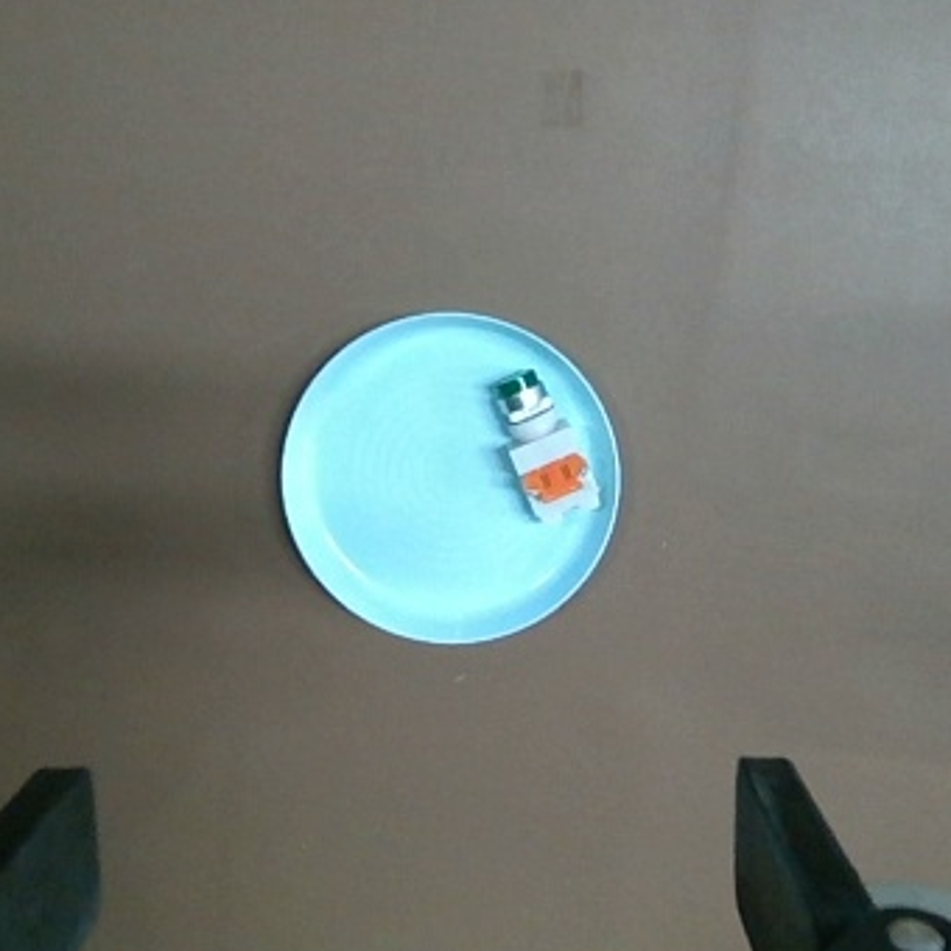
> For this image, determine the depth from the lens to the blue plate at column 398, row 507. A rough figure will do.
24 in.
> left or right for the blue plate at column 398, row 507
Left.
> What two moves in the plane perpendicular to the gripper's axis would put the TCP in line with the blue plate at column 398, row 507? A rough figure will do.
Left: 2 in; down: 2 in.
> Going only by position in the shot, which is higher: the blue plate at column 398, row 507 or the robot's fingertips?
The blue plate at column 398, row 507.
